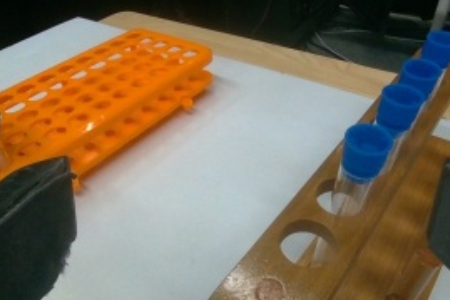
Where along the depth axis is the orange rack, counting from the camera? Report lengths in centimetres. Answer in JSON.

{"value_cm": 30.5}

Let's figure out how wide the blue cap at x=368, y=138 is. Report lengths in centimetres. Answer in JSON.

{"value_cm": 1.5}

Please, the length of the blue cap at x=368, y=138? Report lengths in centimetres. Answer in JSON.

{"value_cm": 2.1}

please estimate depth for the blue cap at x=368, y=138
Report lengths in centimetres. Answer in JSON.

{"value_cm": 13.3}

